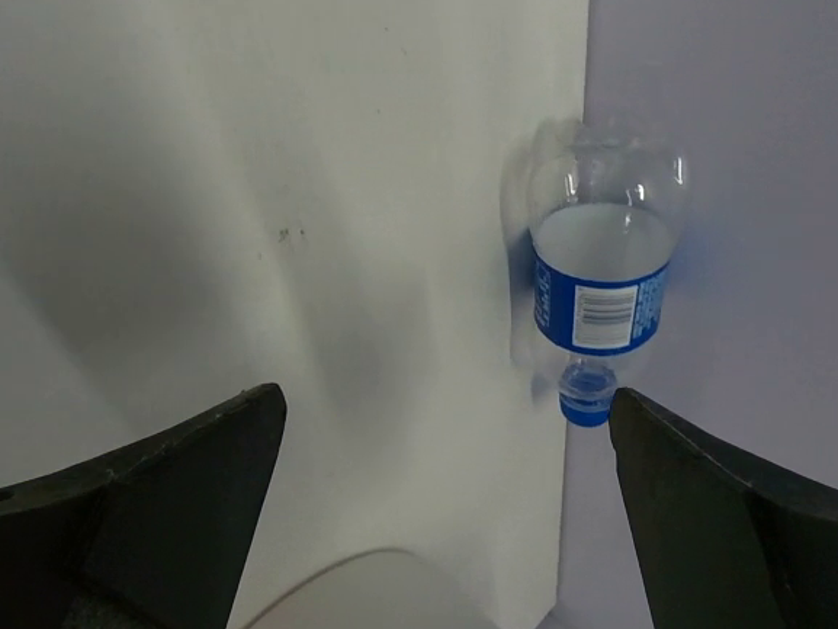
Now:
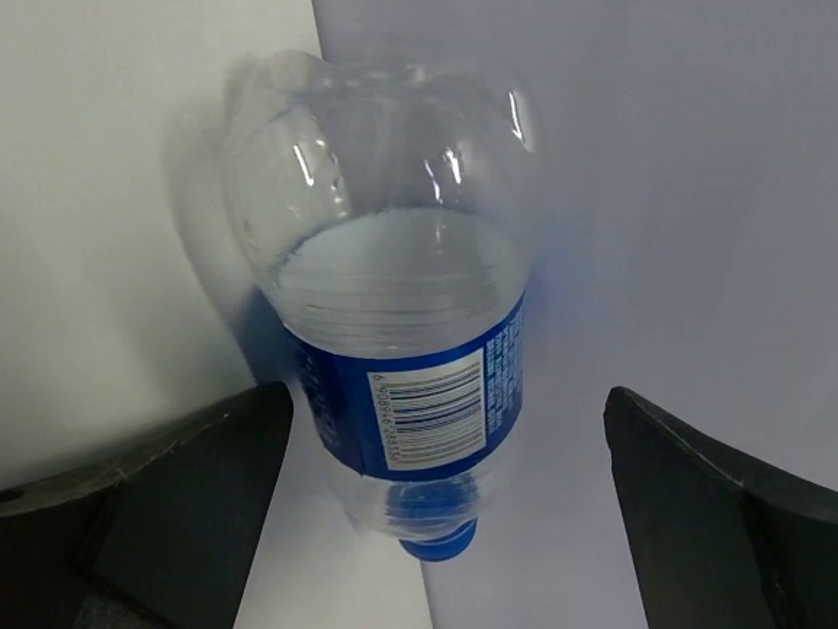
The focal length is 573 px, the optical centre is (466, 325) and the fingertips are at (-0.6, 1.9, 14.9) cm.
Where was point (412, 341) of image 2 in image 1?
[601, 273]
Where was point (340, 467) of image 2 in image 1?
[545, 341]
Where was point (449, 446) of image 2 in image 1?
[607, 338]
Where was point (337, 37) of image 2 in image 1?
[594, 104]
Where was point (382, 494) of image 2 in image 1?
[565, 360]
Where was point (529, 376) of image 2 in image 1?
[666, 311]
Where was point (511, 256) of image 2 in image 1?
[665, 238]
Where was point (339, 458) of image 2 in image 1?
[546, 334]
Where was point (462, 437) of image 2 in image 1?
[615, 335]
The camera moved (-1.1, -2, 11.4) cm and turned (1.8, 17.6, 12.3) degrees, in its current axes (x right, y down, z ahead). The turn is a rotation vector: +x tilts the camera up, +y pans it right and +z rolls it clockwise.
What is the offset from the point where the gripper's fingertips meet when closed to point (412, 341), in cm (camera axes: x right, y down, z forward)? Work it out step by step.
Match in image 1: (601, 273)
Lens distortion: small
Corrected for the turn = (601, 273) rotated by (-1.8, -17.6, -12.3) degrees = (412, 284)
Parallax in y = 284 − 341 = -57 px
Pixels from centre = 284 − 325 = -41 px
Depth = (focal length × move down − pixels from centre × move ahead) / parallax = (573 × (-2) − (-41) × 11.4) / (-57) = (-1146 − (-467.4)) / (-57) = -678.6 / (-57) = 11.9 cm
Right of the camera = (x − centre x) × depth / focal length = (412 − 466) × 11.9 / 573 = -1.1 cm
Down from the camera = (y − centre y) × depth / focal length = (341 − 325) × 11.9 / 573 = 0.3 cm
From the fingertips = (right, down, depth) − fingertips = (-1.1, 0.3, 11.9) − (-0.6, 1.9, 14.9) = (-0.5, -1.6, -3.0) cm
Between the fingers? no
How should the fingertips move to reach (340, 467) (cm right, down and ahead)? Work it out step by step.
Match in image 1: (545, 341)
Lens distortion: small
Corrected for the turn = (545, 341) rotated by (-1.8, -17.6, -12.3) degrees = (372, 361)
Parallax in y = 361 − 467 = -106 px
Pixels from centre = 361 − 325 = 36 px
Depth = (focal length × move down − pixels from centre × move ahead) / parallax = (573 × (-2) − 36 × 11.4) / (-106) = (-1146 − 410.4) / (-106) = -1556.4 / (-106) = 14.7 cm
Right of the camera = (x − centre x) × depth / focal length = (340 − 466) × 14.7 / 573 = -3.2 cm
Down from the camera = (y − centre y) × depth / focal length = (467 − 325) × 14.7 / 573 = 3.6 cm
From the fingertips = (right, down, depth) − fingertips = (-3.2, 3.6, 14.7) − (-0.6, 1.9, 14.9) = (-2.6, 1.7, -0.2) cm
Between the fingers? maybe
